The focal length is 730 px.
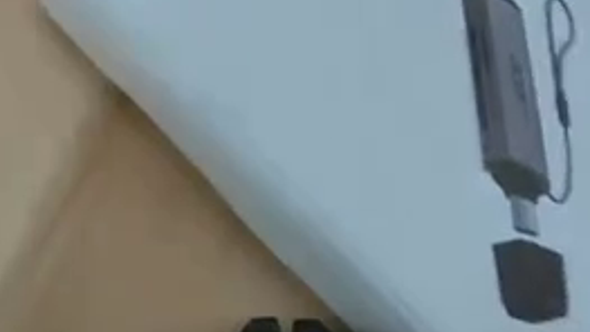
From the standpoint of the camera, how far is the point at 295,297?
0.372 ft

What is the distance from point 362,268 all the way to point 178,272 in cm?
2.7

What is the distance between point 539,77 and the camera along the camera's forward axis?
0.13 meters

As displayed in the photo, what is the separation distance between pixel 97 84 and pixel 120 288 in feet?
0.10

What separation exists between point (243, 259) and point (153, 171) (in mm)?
19

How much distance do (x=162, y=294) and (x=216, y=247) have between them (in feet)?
0.04

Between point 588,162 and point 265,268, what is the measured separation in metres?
0.06

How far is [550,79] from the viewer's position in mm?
134

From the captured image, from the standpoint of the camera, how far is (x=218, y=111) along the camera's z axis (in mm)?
101

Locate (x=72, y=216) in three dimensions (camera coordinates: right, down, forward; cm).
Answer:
(-3.2, 0.7, 10.1)

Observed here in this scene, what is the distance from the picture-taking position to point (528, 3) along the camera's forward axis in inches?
5.41

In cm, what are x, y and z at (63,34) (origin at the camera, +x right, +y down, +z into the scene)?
(-3.5, -2.0, 10.8)

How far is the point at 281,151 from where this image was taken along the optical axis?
0.10 meters

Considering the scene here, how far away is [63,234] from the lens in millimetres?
100

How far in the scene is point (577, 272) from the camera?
12.4 centimetres

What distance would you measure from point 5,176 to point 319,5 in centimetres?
5.4

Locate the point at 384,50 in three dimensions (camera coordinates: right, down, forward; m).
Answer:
(0.014, -0.018, 0.118)

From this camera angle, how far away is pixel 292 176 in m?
0.10
